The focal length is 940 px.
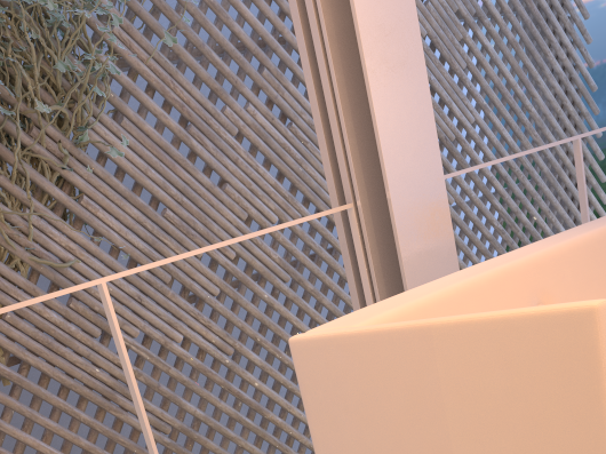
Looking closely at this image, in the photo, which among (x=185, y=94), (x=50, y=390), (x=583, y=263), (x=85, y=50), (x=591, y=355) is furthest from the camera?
(x=50, y=390)

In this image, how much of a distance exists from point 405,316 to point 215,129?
2.49 meters

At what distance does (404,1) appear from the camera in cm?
196

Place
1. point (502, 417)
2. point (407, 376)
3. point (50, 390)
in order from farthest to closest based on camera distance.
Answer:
point (50, 390) → point (407, 376) → point (502, 417)

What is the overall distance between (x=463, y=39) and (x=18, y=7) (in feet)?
7.56

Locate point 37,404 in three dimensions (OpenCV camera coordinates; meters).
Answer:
(-0.86, 0.53, 3.07)

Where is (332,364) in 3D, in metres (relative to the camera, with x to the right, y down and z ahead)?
(0.04, 0.17, 1.31)

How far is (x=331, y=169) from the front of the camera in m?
1.99

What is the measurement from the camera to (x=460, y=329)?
113cm

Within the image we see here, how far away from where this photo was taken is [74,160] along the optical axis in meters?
3.30

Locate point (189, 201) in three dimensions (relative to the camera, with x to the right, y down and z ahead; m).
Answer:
(-0.40, -0.08, 3.61)

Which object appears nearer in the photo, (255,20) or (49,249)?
(49,249)

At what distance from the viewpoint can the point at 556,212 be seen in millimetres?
5486

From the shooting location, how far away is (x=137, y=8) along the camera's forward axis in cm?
360

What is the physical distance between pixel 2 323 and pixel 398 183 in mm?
1574

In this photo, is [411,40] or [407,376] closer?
[407,376]

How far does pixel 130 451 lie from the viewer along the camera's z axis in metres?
3.24

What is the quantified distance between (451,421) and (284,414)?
2.74 meters

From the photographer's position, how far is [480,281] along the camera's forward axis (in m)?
1.46

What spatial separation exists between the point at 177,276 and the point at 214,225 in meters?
0.26

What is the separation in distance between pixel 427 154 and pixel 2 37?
68.5 inches

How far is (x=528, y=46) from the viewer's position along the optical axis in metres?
5.33
